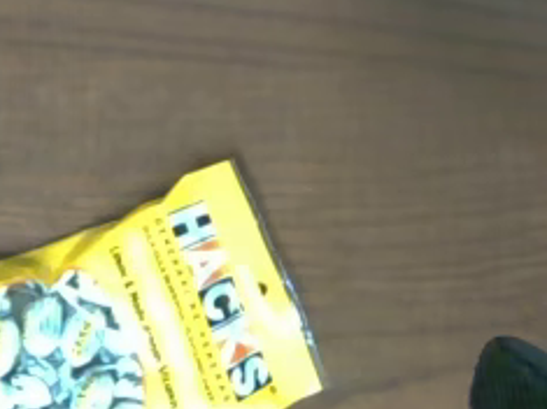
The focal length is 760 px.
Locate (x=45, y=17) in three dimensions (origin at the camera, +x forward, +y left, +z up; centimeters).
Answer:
(37.3, 11.7, 9.7)

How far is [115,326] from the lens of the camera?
0.337 m

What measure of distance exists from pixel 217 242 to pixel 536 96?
18.0 centimetres

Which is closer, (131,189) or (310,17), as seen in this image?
(131,189)

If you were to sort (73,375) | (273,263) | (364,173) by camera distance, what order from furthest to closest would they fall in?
(364,173), (273,263), (73,375)

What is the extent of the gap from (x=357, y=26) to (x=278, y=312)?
0.498 feet

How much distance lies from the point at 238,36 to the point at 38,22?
104 mm

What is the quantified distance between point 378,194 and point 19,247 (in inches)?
6.96

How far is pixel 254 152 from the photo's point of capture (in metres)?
0.383

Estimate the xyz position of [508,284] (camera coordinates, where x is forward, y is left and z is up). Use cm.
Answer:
(39.7, -10.7, -3.6)

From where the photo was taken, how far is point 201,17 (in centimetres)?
38.8

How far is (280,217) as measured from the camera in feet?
1.251

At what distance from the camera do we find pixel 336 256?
1.258ft

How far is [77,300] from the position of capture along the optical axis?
336mm

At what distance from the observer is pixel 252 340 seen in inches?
14.16

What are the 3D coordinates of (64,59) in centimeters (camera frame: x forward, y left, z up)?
(37.2, 10.6, 7.4)

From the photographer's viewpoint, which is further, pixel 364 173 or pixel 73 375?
pixel 364 173

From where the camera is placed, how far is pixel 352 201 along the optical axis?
0.389 m

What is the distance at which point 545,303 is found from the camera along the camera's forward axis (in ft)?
1.307

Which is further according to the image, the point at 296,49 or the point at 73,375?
the point at 296,49

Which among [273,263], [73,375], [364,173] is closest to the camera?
[73,375]

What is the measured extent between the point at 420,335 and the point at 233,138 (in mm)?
126

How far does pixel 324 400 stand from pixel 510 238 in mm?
119
